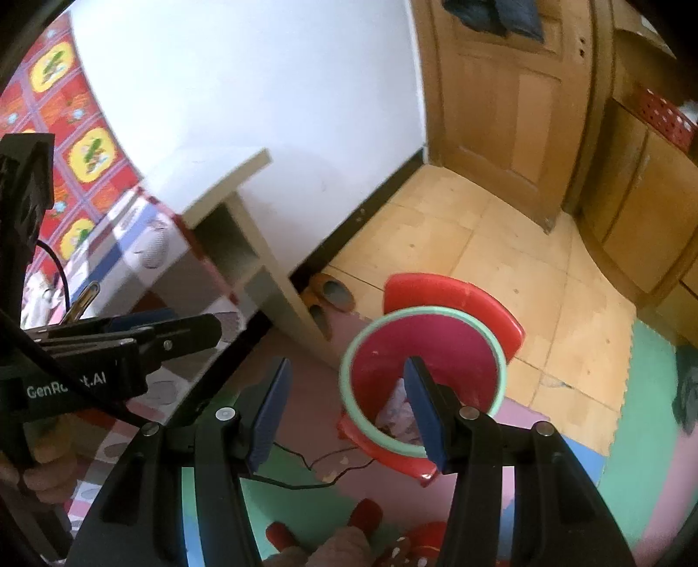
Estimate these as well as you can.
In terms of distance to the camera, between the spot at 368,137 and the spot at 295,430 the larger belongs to the spot at 368,137.
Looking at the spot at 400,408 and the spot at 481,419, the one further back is the spot at 400,408.
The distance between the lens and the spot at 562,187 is 831 mm.
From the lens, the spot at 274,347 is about 995 mm away.
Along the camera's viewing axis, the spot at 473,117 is 1020 mm out.
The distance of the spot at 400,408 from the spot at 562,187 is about 1142 mm.
